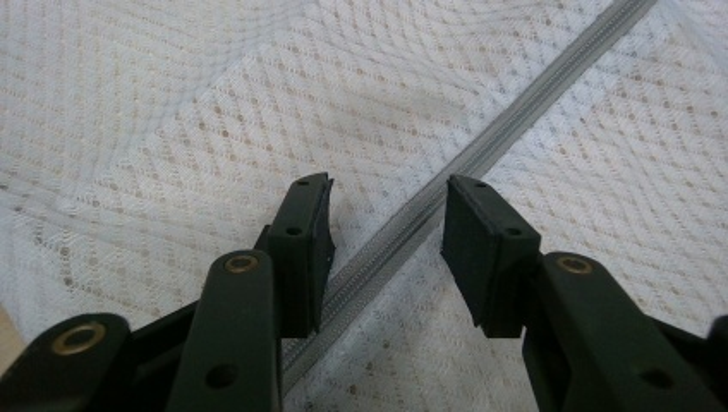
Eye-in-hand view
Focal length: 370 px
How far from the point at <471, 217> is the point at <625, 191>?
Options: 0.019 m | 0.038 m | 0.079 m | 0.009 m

0.079 m

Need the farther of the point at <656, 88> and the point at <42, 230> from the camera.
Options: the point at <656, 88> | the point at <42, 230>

the point at <656, 88>

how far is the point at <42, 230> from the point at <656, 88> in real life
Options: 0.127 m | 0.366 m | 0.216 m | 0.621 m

0.216 m

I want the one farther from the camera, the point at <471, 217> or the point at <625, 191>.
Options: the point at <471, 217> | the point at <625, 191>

the point at <625, 191>

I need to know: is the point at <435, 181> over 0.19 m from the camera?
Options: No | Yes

No

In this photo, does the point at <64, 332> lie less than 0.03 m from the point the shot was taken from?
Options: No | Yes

No

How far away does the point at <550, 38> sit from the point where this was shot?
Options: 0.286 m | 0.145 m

0.145 m

